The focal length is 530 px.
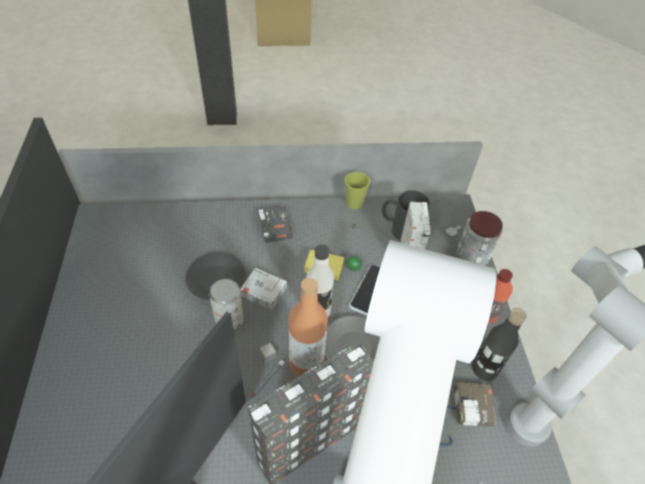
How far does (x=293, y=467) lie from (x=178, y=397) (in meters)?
0.40

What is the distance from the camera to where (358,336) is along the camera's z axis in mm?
1230

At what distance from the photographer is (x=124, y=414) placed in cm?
109.6

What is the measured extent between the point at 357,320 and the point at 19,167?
0.81 m

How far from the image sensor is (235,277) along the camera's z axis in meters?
1.31

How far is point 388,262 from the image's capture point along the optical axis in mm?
475

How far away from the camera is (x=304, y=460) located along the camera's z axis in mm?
1034

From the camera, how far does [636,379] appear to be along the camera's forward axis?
209.6cm

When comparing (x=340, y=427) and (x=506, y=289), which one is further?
(x=506, y=289)

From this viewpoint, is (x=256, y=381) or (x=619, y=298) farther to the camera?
(x=256, y=381)

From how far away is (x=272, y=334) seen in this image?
1.23 m

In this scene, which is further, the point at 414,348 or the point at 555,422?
the point at 555,422

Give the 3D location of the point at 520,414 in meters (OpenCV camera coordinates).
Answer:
(0.407, 0.355, 1.095)

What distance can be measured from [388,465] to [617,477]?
1840mm

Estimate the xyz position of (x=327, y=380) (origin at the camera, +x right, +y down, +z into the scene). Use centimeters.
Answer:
(0.7, 22.5, 86.5)

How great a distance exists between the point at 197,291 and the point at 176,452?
52.9 centimetres

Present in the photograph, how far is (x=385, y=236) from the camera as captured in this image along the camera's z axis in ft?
4.69
